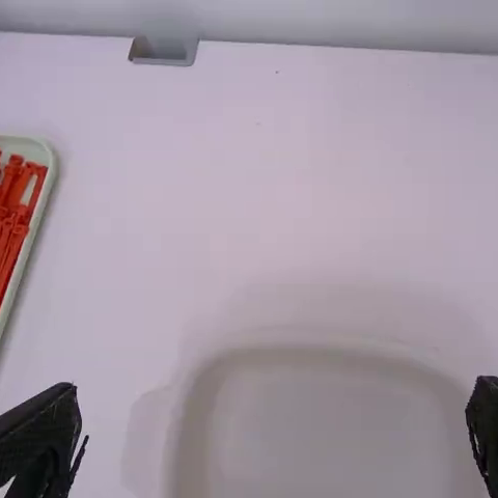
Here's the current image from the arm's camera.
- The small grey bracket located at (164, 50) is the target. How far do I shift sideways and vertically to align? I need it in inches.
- 4.3 inches to the left / 3.1 inches up.
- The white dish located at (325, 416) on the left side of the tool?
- No.
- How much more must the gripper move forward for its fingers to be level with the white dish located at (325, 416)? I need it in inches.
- About 5.0 inches.
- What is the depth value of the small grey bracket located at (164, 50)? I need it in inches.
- About 15.6 inches.
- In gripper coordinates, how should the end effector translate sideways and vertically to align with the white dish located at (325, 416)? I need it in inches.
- 1.3 inches to the right / 5.7 inches down.
